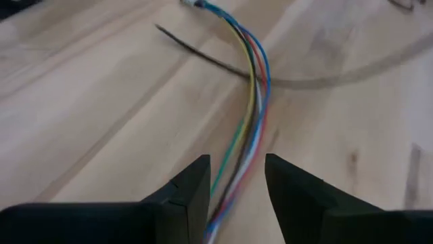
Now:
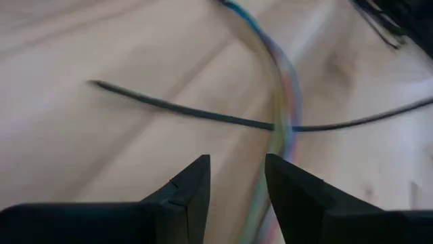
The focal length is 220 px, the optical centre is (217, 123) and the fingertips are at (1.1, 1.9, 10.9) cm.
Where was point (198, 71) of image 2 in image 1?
[175, 69]
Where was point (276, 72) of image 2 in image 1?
[250, 60]
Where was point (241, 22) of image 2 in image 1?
[217, 20]
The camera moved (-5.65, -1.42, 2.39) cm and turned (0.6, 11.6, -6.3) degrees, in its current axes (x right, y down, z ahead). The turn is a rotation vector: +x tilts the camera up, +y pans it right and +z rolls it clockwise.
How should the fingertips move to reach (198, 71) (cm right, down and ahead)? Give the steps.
Match in image 1: (175, 69)
Lens distortion: small
With the camera's turn undone = (175, 69) rotated by (-0.6, -11.6, 6.3) degrees = (133, 61)
Disparity in x = 133 - 198 = -65 px
Pixels from centre = 133 - 217 = -84 px
Depth = (focal length · move right - pixels from centre · move ahead) / disparity = (220 · (-5.65) - (-84) · 2.39) / (-65) = (-1243 - (-200.76)) / (-65) = -1042.24 / (-65) = 16.0 cm
Right of the camera = (x - centre x) · depth / focal length = (198 - 217) · 16.0 / 220 = -1.4 cm
Down from the camera = (y - centre y) · depth / focal length = (71 - 123) · 16.0 / 220 = -3.8 cm
Offset = (right, down, depth) - fingertips = (-1.4, -3.8, 16.0) - (1.1, 1.9, 10.9) = (-2.5, -5.7, 5.1) cm
If I closed now, would that point be between the fingertips? no
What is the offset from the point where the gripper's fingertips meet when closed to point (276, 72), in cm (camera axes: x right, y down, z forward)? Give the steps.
Match in image 1: (250, 60)
Lens distortion: small
With the camera's turn undone = (250, 60) rotated by (-0.6, -11.6, 6.3) degrees = (212, 65)
Disparity in x = 212 - 276 = -64 px
Pixels from centre = 212 - 217 = -5 px
Depth = (focal length · move right - pixels from centre · move ahead) / disparity = (220 · (-5.65) - (-5) · 2.39) / (-64) = (-1243 - (-11.95)) / (-64) = -1231.05 / (-64) = 19.2 cm
Right of the camera = (x - centre x) · depth / focal length = (276 - 217) · 19.2 / 220 = 5.1 cm
Down from the camera = (y - centre y) · depth / focal length = (72 - 123) · 19.2 / 220 = -4.5 cm
Offset = (right, down, depth) - fingertips = (5.1, -4.5, 19.2) - (1.1, 1.9, 10.9) = (4.0, -6.4, 8.3) cm
If I closed now, would that point be between the fingertips? no
